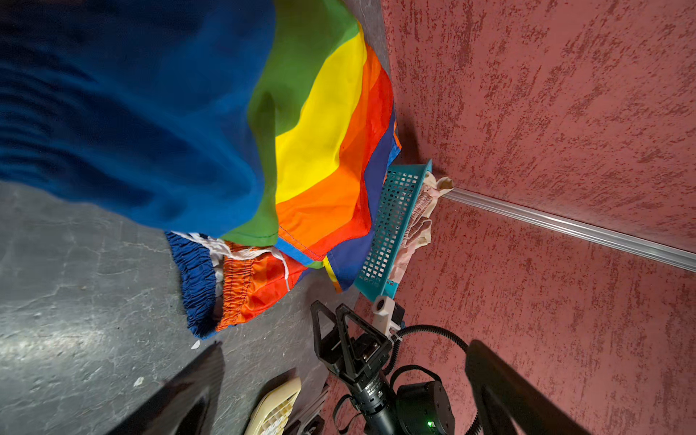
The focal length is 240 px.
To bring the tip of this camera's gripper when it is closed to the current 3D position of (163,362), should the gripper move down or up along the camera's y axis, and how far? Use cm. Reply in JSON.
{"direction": "down", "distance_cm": 7.0}

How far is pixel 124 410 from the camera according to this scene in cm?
19.5

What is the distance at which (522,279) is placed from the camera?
75.1 centimetres

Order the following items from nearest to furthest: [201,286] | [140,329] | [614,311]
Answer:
[140,329] → [201,286] → [614,311]

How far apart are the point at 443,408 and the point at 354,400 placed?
0.122 meters

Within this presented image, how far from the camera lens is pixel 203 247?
8.05 inches

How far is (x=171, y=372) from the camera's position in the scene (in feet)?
0.740

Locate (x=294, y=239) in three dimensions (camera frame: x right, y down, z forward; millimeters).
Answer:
(-50, 22, 243)

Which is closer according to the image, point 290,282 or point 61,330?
point 61,330

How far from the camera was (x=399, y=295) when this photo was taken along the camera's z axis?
83.5cm

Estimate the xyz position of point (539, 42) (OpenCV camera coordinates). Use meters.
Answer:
(0.276, -0.230, 0.346)

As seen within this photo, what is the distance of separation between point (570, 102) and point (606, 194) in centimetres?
30.9

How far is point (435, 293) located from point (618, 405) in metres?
0.484

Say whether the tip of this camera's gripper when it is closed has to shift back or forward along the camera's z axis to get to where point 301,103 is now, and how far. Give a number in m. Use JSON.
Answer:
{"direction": "forward", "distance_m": 0.086}

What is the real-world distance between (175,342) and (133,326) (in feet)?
0.156

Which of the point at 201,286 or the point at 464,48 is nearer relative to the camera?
the point at 201,286

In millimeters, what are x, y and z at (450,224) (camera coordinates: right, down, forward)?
(369, 27, 855)

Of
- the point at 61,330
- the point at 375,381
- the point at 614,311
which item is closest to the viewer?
the point at 61,330

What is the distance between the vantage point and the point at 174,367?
227 mm

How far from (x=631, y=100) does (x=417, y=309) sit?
65.9 cm

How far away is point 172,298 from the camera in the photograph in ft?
0.669

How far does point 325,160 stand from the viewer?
0.223 meters

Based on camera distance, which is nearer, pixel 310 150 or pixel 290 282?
pixel 310 150

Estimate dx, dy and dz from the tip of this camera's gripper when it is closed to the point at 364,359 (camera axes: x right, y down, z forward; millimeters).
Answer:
(25, 123, 222)

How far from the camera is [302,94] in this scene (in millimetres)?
178

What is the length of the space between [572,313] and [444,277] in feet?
1.128

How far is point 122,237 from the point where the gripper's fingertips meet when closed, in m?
0.162
